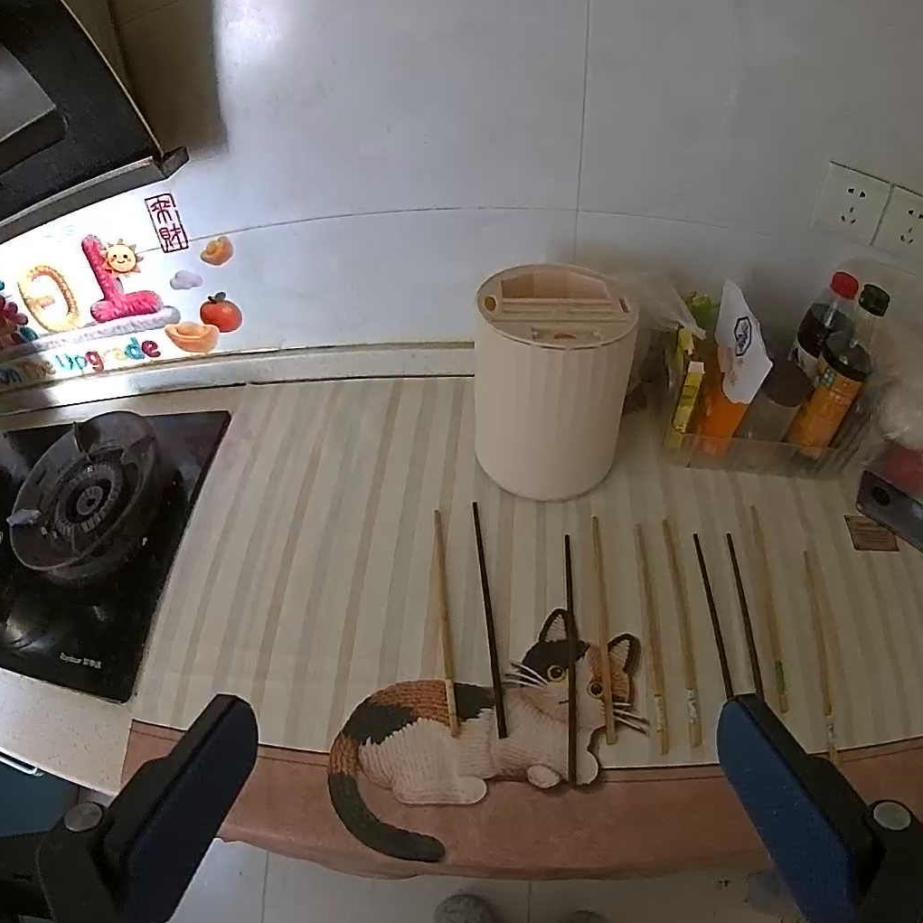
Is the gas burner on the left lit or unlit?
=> The burner is unlit, with no flame showing.
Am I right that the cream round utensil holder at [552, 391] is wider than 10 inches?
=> No.
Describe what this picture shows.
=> A kitchen counter with a striped, cat-patterned mat holds a row of light and dark chopsticks, a cream round container and a clear bin of bottles and packets, with a black gas hob on the left and two gripper fingers in the foreground.
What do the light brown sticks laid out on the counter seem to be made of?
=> They seem to be made of wood or bamboo.
